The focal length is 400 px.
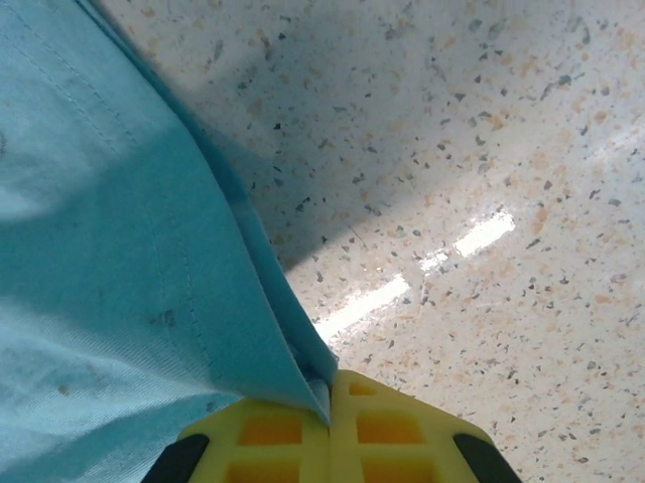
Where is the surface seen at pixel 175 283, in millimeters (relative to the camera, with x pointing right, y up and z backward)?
(-42, -11, -112)

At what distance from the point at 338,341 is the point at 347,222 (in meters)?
0.044

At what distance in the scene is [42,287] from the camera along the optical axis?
0.120m

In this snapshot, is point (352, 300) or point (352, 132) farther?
point (352, 300)

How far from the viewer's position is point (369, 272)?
0.412 ft

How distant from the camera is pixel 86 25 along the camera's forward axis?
3.88 inches

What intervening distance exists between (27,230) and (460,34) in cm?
13.5

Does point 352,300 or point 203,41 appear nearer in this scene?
point 203,41

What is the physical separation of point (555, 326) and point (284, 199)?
10.0 centimetres

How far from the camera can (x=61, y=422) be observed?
5.44 inches

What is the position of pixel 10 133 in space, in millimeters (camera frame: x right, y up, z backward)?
(-86, 31, -107)

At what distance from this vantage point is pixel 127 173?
0.364 ft

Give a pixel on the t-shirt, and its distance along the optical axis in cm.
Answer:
(111,252), 11.7 cm

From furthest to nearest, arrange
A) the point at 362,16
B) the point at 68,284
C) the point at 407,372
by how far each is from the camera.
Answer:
the point at 407,372, the point at 68,284, the point at 362,16

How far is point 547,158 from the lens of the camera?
0.110m

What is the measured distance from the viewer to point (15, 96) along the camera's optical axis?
10.4 cm

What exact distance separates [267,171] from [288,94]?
22 millimetres

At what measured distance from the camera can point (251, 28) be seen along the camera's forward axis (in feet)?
0.325
